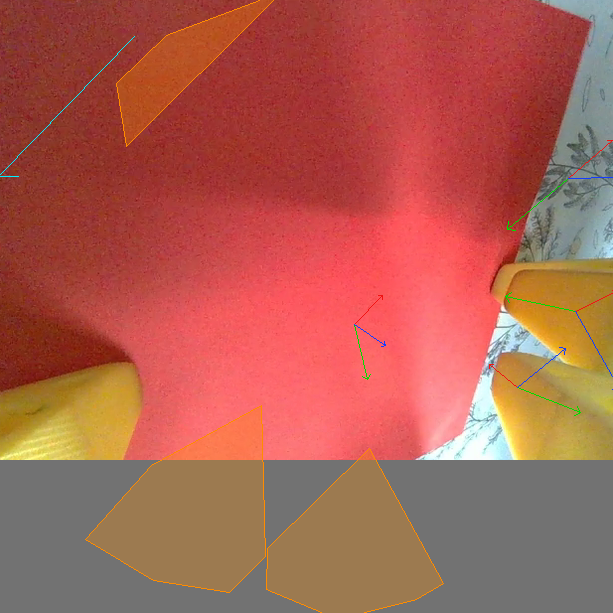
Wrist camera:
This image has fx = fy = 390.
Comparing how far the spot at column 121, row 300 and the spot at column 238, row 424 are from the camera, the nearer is the spot at column 121, row 300.
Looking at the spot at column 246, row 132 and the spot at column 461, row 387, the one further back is the spot at column 461, row 387.
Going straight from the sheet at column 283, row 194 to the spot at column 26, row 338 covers 6cm.
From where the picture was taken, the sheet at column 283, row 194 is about 10cm away.
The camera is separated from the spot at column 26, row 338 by 8cm.
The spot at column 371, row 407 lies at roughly 15cm from the camera.
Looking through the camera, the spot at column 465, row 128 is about 13cm away.
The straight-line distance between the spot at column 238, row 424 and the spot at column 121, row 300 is 6cm.
